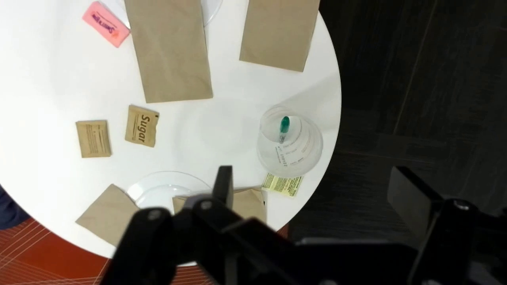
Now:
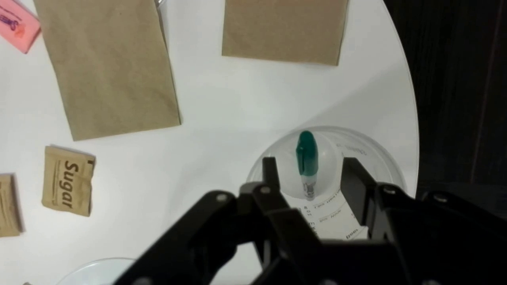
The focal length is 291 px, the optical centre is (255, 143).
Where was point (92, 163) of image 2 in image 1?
[157, 116]
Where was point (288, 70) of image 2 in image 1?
[275, 72]
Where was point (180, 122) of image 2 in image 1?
[211, 96]
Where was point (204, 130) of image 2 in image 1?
[225, 102]
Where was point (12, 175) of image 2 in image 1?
[106, 121]
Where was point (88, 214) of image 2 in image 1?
[153, 146]
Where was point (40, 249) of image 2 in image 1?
[122, 165]
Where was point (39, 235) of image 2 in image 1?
[122, 157]
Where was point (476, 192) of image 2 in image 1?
[396, 141]
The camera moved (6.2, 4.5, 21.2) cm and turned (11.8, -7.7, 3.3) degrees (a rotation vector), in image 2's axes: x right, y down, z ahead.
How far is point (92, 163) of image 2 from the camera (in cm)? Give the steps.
In image 1: (157, 116)
Lens distortion: small
Corrected for the turn = (157, 116) rotated by (-11.8, 7.7, -3.3) degrees = (199, 181)
Parallax in x = 199 - 92 = 107 px
Pixels from centre = 199 - 255 = -56 px
Depth = (focal length · move right - pixels from centre · move ahead) / parallax = (291 · 6.2 - (-56) · 21.2) / 107 = (1804.2 - (-1187.2)) / 107 = 2991.4 / 107 = 28.0 cm
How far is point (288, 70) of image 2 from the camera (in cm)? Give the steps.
In image 1: (275, 72)
Lens distortion: small
Corrected for the turn = (275, 72) rotated by (-11.8, 7.7, -3.3) degrees = (311, 131)
Parallax in y = 131 - 70 = 61 px
Pixels from centre = 131 - 143 = -12 px
Depth = (focal length · move down - pixels from centre · move ahead) / parallax = (291 · 4.5 - (-12) · 21.2) / 61 = (1309.5 - (-254.4)) / 61 = 1563.9 / 61 = 25.6 cm
